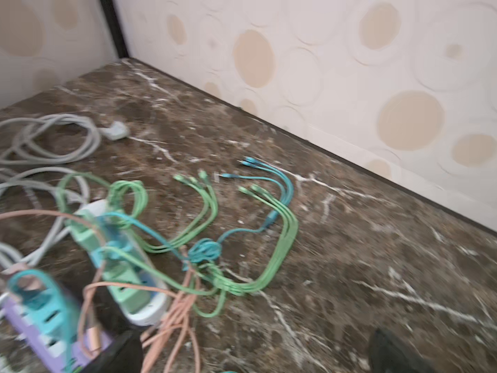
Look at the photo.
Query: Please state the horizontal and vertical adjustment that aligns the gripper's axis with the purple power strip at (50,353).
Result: Left 21.1 centimeters; down 14.7 centimeters
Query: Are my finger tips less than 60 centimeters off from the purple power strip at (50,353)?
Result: Yes
